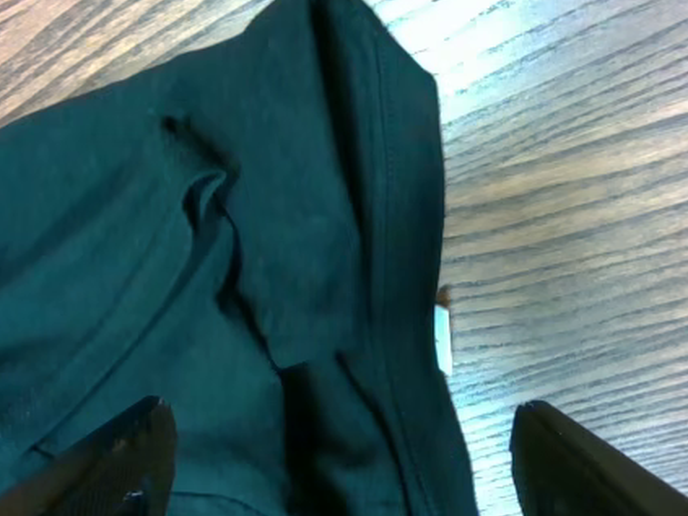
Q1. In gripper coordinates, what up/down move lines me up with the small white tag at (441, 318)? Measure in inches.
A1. 1.5 down

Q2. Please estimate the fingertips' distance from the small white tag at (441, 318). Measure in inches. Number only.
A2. 4.1

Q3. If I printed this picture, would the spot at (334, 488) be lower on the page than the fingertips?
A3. yes

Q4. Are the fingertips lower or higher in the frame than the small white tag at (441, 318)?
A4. lower

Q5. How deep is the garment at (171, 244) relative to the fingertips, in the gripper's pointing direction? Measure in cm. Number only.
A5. 9.9

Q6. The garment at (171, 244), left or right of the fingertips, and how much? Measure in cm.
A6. 6.2 to the left

